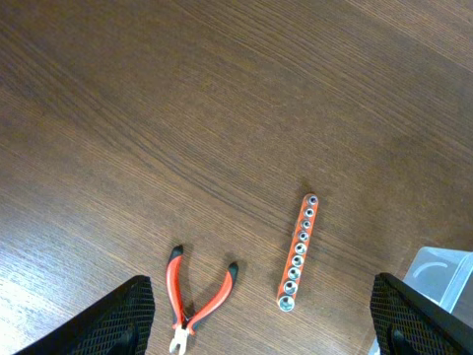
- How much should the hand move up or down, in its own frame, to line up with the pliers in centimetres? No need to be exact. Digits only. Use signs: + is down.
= 20
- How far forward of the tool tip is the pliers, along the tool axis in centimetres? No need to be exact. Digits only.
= 15
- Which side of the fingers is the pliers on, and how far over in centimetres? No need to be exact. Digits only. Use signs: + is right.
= -8
